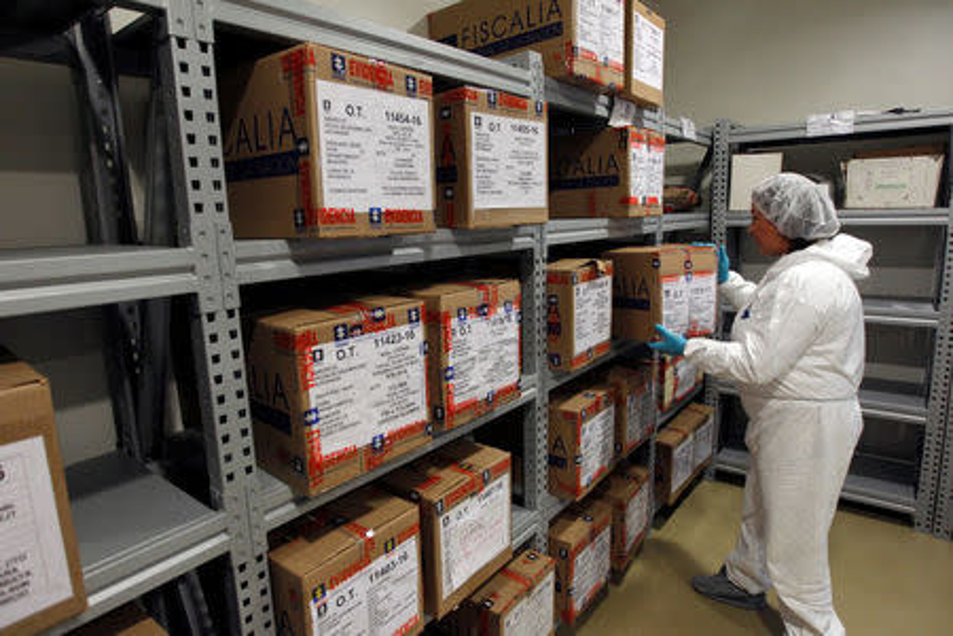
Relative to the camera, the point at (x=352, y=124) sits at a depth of 1.31 metres.
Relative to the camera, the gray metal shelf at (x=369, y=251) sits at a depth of 1.44 metres.
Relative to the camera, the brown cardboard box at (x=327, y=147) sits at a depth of 1.27 metres.
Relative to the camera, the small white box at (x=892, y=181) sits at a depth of 2.95 metres.
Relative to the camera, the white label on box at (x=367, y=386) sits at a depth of 1.39 metres.
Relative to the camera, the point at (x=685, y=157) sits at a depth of 3.88 metres.
